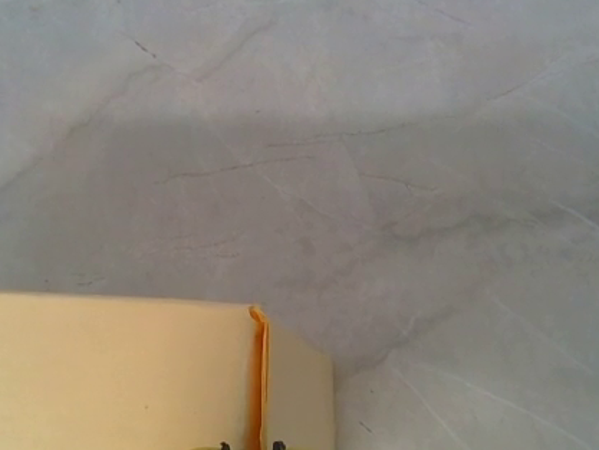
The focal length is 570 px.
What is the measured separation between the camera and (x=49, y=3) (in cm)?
30.6

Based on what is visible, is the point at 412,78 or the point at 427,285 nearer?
the point at 427,285

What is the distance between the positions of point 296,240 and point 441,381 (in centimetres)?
7.0

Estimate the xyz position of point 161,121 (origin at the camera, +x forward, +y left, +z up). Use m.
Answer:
(0.250, 0.062, 0.046)

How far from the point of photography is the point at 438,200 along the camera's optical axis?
194 mm

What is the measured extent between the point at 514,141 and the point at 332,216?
64 mm

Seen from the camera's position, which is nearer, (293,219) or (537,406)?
(537,406)

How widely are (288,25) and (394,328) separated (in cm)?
13.2

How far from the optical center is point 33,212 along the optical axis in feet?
0.873

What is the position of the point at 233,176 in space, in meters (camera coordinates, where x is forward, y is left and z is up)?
(0.227, 0.027, 0.019)

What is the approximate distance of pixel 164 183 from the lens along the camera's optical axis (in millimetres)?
240

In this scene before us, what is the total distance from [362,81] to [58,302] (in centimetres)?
14.8

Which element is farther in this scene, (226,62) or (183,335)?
(226,62)

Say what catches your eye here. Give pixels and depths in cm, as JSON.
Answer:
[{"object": "paper box", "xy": [6, 378], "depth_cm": 10.3}]

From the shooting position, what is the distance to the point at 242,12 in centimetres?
25.0

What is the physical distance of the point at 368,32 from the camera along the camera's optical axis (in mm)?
223

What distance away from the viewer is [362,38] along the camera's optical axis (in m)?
0.223

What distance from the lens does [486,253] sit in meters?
0.183
